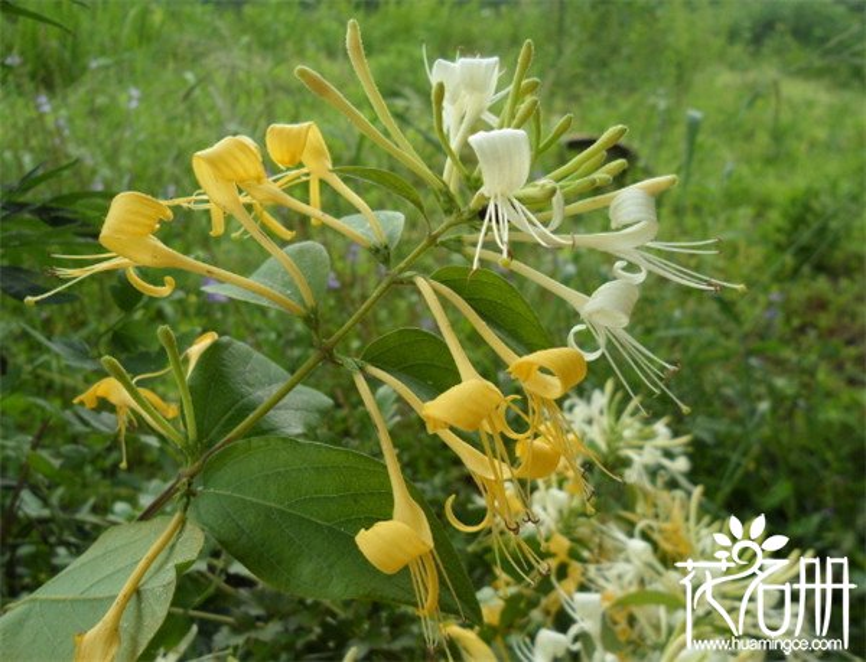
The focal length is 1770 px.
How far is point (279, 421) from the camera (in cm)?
37.5
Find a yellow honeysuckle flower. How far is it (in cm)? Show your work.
Pixel: (490, 427)
Endpoints: (423, 280), (527, 577)
Size in pixels = √((527 - 423)² + (577 - 280)²) = 315 px
Physical size ≈ 5.7 cm
Depth = focal length · physical size / size in pixels = 1770 · 5.7 / 315 = 32.0 cm
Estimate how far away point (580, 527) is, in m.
0.52
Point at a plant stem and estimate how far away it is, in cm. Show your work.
Pixel: (303, 367)
Endpoints: (139, 519), (465, 214)
Size in pixels = √((465 - 139)² + (519 - 214)²) = 446 px
Physical size ≈ 8.8 cm
Depth = focal length · physical size / size in pixels = 1770 · 8.8 / 446 = 34.9 cm
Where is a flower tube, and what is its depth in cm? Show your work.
Pixel: (403, 528)
Endpoints: (360, 372), (432, 641)
Size in pixels = √((432 - 360)² + (641 - 372)²) = 278 px
Physical size ≈ 4.8 cm
Depth = focal length · physical size / size in pixels = 1770 · 4.8 / 278 = 30.6 cm
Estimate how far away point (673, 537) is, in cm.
51.3
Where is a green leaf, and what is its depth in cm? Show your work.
Pixel: (311, 521)
Endpoints: (204, 472), (475, 599)
Size in pixels = √((475 - 204)² + (599 - 472)²) = 299 px
Physical size ≈ 5.6 cm
Depth = focal length · physical size / size in pixels = 1770 · 5.6 / 299 = 33.2 cm
